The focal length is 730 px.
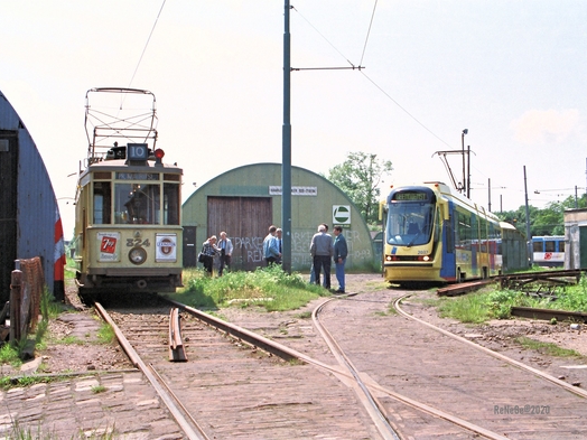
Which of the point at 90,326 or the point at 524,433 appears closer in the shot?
the point at 524,433

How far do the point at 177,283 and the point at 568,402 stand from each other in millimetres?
10149

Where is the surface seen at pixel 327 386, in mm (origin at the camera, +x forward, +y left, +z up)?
(6261, -295, -1443)

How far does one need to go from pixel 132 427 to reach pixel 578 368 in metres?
4.58

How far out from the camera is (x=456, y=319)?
39.7 ft

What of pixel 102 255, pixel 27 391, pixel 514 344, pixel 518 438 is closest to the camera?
pixel 518 438

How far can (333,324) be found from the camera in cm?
1120

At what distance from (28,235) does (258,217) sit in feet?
68.6

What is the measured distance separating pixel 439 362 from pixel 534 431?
288 centimetres

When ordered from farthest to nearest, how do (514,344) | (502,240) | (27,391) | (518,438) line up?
(502,240) > (514,344) > (27,391) > (518,438)

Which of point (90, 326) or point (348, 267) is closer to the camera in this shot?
point (90, 326)

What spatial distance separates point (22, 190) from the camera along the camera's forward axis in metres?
14.5

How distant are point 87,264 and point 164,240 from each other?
5.05 ft

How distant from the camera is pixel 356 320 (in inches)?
462

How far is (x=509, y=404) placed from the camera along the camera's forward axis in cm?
567

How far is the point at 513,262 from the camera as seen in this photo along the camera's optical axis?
144 feet

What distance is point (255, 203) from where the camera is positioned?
35325 millimetres

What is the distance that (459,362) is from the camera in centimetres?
773

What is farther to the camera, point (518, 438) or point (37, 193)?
point (37, 193)

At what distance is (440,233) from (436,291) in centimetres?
203

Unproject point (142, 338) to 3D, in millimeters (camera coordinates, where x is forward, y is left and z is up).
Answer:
(9659, 1998, -1575)

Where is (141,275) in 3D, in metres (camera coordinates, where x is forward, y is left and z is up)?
(14.25, 2.97, -1.10)

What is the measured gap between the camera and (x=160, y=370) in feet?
23.5
